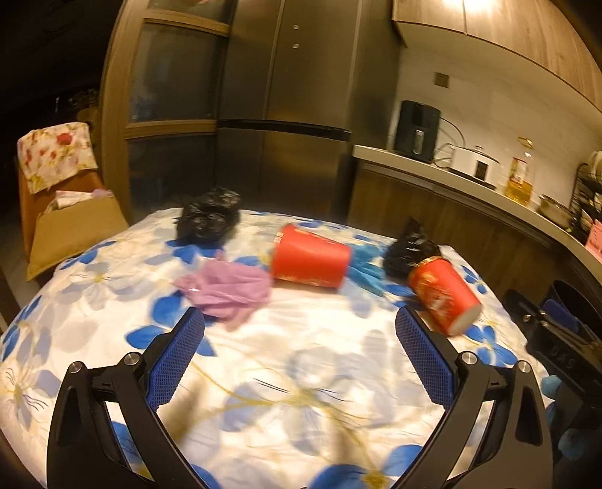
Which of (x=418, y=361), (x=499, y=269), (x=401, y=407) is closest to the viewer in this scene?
(x=418, y=361)

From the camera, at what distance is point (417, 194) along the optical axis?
787 millimetres

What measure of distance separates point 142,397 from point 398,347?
225 millimetres

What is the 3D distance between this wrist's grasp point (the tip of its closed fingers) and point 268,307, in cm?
11.3

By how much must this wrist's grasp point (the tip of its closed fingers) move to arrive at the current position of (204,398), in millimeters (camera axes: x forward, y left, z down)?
(1, 68, 75)

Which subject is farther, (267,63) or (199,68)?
(199,68)

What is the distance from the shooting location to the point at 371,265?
32.6 centimetres

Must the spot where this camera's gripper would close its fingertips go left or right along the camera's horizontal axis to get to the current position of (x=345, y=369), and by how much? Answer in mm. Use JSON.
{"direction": "right", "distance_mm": 40}

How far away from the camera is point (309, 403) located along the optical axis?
148 mm

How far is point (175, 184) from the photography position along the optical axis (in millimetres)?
1087

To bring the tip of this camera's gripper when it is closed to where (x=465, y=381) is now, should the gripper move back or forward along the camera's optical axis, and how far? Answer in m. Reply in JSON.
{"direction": "back", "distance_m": 0.080}

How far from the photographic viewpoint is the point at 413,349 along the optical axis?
0.087 meters

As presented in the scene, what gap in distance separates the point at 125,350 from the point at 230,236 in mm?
244

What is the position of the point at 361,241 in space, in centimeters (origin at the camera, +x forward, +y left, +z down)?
(42.9, -11.6, -1.0)

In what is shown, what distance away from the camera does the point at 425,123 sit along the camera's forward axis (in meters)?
0.912

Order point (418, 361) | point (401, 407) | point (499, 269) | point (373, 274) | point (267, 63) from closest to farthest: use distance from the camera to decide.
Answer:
1. point (418, 361)
2. point (401, 407)
3. point (373, 274)
4. point (499, 269)
5. point (267, 63)

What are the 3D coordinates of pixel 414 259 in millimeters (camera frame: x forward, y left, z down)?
(285, -154, 18)

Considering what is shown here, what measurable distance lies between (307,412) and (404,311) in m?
0.109

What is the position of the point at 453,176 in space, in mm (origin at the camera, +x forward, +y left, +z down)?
(673, -548, -248)

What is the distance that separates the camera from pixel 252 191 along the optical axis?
1048 millimetres

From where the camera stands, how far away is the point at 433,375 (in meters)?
0.066

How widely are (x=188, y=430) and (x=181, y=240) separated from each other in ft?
0.905

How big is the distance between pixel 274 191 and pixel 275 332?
2.750 ft

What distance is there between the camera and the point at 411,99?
1.061 m

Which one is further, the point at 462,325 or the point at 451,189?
the point at 451,189

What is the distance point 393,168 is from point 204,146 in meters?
0.970
